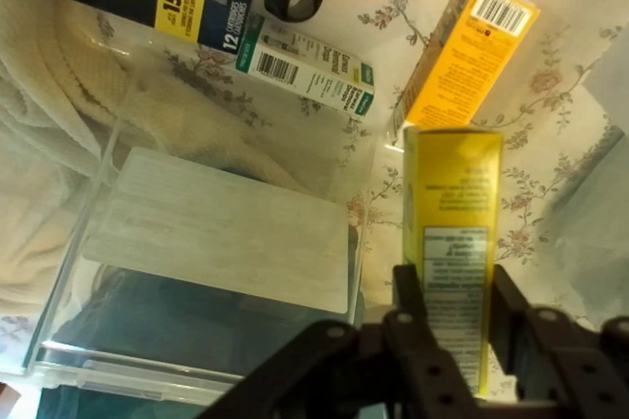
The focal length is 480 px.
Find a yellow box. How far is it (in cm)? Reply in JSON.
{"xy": [482, 28], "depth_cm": 34.2}
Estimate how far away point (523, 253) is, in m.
0.56
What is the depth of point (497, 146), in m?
0.15
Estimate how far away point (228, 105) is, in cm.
41.7
